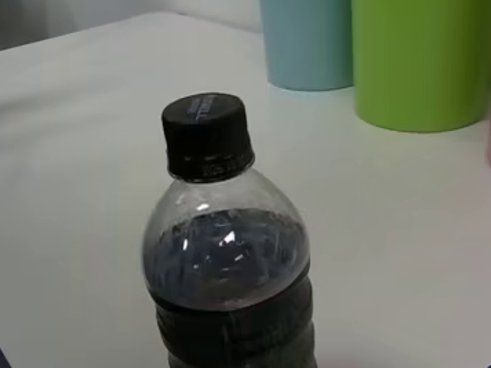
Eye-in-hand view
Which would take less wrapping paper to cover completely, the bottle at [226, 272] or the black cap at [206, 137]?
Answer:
the black cap
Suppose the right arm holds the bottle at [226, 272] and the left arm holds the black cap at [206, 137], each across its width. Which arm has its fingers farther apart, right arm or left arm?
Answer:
right arm
